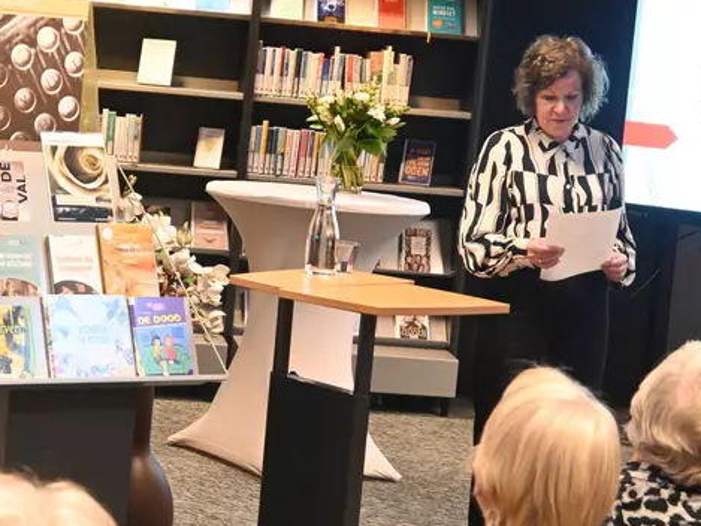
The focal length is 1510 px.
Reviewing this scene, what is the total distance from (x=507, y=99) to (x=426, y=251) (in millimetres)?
839

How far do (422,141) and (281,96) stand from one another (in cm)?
79

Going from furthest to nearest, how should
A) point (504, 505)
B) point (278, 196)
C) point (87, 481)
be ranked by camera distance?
point (278, 196)
point (87, 481)
point (504, 505)

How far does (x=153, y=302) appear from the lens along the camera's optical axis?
3.89m

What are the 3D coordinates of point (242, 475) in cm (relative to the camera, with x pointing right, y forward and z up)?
(-41, 579, -82)

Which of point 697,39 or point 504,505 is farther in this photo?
point 697,39

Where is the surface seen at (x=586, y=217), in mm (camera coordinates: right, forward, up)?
(672, 4323, 130)

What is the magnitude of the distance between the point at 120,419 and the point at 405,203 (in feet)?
6.85

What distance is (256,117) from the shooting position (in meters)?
7.54

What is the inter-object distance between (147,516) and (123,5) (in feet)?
11.2

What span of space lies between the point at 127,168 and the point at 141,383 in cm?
350

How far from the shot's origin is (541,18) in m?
7.38

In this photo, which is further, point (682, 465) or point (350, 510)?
point (350, 510)

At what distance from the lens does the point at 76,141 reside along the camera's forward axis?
3952 mm

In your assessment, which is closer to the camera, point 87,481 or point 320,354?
point 87,481

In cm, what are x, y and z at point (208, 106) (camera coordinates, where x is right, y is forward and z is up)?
(-70, 748, 77)

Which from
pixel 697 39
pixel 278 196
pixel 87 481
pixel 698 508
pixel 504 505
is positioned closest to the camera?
pixel 504 505

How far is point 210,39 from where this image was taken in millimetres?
7448

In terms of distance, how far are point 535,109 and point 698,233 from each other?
3325 mm

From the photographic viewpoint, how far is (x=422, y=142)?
24.7ft

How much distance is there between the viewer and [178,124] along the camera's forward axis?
24.5 ft

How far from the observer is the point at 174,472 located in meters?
5.73

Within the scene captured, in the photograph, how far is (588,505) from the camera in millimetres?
2100
